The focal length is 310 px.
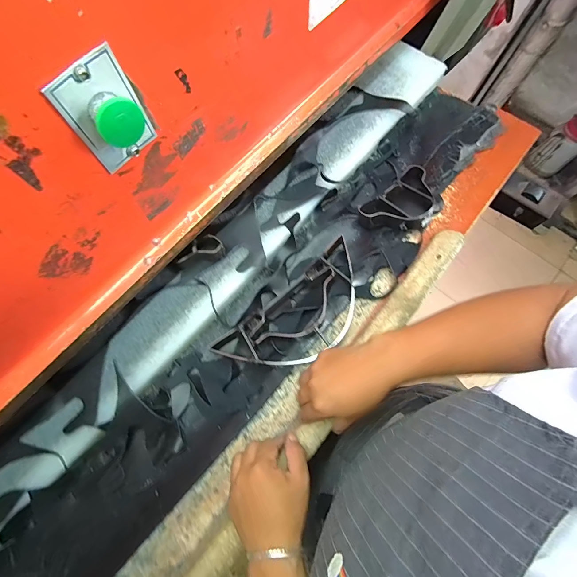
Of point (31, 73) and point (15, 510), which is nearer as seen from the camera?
point (31, 73)

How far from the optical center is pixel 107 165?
292 mm

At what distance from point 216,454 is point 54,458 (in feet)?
0.677

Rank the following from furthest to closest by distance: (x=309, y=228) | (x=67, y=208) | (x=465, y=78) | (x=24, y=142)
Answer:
(x=465, y=78)
(x=309, y=228)
(x=67, y=208)
(x=24, y=142)

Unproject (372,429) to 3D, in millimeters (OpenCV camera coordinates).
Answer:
(125, 209, 458)

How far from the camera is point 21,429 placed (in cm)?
41.0

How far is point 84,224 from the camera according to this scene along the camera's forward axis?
1.044 feet

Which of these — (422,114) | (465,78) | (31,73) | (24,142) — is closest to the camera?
(31,73)

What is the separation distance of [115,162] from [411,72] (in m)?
0.581

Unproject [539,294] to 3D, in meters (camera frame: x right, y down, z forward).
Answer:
(0.253, 0.006, 0.309)

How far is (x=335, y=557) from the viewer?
0.221 metres

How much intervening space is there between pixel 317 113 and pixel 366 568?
54.7 centimetres

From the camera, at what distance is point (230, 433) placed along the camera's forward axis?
0.425 metres

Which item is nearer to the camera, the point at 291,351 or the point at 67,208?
the point at 67,208

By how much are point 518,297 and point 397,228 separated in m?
0.228

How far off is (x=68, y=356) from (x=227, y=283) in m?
0.223

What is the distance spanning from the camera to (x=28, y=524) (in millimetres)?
402

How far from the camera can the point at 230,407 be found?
431 mm

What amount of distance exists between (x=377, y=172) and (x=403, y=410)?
1.355 ft

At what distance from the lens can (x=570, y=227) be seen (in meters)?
1.633

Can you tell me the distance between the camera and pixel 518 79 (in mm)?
1518

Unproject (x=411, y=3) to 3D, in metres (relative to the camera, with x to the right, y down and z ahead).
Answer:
(0.217, -0.506, 0.546)

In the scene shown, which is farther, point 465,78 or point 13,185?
point 465,78
